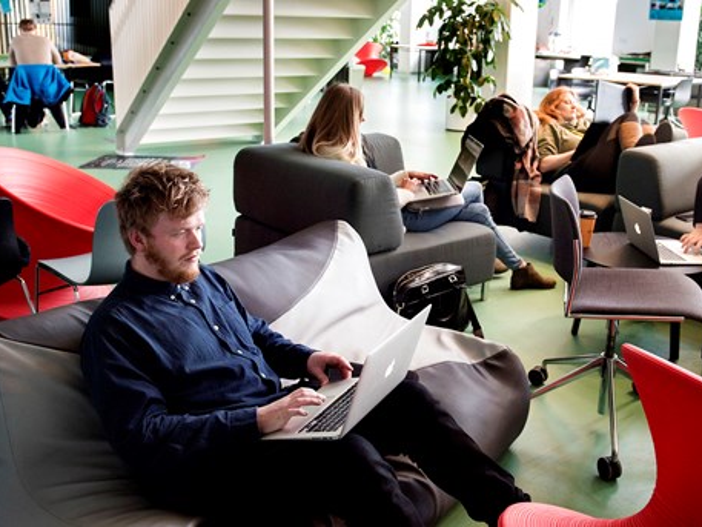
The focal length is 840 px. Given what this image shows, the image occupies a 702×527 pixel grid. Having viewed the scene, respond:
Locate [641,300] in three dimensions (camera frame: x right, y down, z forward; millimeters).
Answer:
(1128, 143, 3222)

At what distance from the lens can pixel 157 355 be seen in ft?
6.84

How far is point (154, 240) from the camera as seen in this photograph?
7.10 feet

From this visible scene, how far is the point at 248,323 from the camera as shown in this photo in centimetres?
259

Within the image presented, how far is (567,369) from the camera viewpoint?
3.88m

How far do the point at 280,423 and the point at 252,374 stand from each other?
32 cm

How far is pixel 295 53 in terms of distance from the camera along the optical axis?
9161 mm

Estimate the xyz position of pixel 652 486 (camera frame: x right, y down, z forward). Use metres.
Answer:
(1.06, 0.79, 2.92)

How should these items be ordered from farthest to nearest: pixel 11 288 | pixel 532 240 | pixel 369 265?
1. pixel 532 240
2. pixel 11 288
3. pixel 369 265

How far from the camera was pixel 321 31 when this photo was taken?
8.93 metres

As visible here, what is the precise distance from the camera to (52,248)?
13.8 ft

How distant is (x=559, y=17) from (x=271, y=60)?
16.1m

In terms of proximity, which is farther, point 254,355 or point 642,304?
point 642,304

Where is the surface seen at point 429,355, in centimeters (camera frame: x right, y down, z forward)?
(29, 34, 313)

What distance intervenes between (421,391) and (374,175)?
1.67 m

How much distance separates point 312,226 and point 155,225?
4.97 feet

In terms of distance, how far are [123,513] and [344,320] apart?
1.28 metres

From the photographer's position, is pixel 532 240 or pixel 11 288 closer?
pixel 11 288

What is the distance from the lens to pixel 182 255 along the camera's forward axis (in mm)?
2176

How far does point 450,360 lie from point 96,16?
16.7 metres

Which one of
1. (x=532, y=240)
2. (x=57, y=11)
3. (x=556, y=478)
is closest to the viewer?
(x=556, y=478)

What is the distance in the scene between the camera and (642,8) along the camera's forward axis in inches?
709

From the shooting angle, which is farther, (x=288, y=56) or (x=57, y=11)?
(x=57, y=11)
